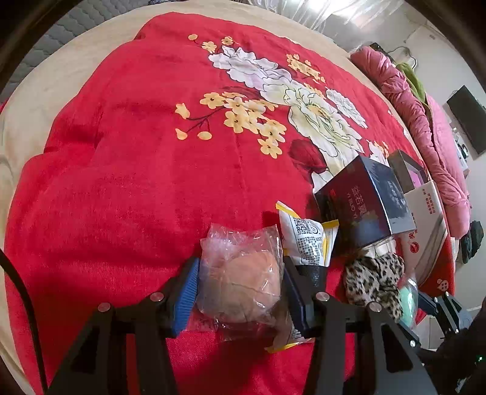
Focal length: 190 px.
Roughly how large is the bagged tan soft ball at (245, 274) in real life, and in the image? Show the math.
Physical size ≈ 4.6 cm
Opposite edges: (198, 273), (282, 276)
Size in pixels = √((282 − 198)² + (276 − 273)²) = 84 px
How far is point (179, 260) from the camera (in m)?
0.109
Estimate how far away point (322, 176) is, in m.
0.188
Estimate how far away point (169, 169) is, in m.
0.126
